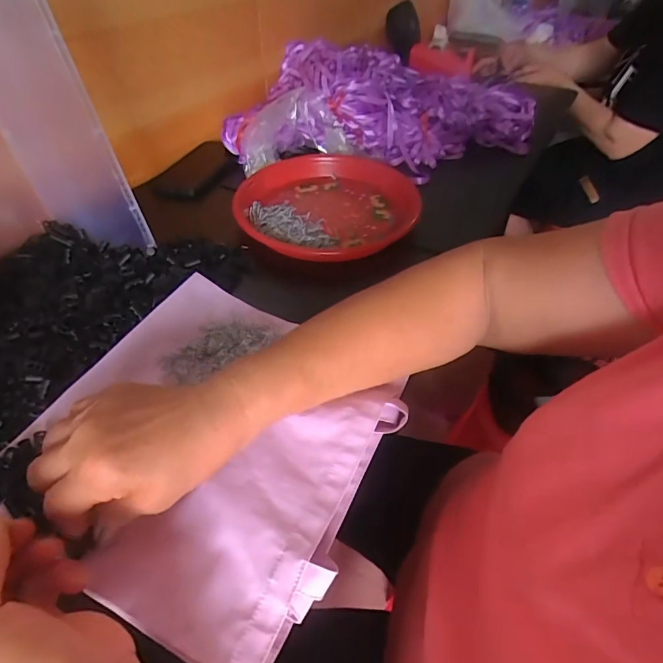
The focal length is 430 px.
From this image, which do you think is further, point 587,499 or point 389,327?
point 389,327

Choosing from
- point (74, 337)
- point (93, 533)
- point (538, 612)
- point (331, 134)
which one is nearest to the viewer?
point (538, 612)

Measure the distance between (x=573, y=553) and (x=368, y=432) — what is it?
5.94 inches

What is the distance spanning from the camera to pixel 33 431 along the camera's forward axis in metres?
0.325

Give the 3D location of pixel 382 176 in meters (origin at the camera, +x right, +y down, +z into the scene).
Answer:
(0.074, -0.225, 0.622)

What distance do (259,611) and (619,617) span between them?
0.583 feet

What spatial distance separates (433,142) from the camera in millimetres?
713

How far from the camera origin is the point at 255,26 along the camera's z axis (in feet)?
2.405

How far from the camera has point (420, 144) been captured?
707 mm

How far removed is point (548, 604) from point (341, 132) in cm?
62.3

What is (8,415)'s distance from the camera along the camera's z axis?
34.0 centimetres

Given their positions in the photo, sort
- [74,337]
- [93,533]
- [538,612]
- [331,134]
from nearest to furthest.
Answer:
1. [538,612]
2. [93,533]
3. [74,337]
4. [331,134]

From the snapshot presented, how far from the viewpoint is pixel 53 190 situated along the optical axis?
47.6cm

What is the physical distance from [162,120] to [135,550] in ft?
2.151

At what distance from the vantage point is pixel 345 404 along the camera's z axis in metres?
0.339

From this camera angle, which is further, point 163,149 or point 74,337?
point 163,149

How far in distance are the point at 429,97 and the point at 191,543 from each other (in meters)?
0.739

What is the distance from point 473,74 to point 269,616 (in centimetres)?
126.9

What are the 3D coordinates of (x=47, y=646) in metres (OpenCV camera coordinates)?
(-0.120, 0.133, 0.181)

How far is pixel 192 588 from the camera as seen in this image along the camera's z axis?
10.24 inches

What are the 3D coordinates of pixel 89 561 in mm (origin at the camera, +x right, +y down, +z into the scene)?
(-151, 143, 268)

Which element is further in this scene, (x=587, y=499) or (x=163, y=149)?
(x=163, y=149)

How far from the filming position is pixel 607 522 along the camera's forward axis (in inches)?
7.83
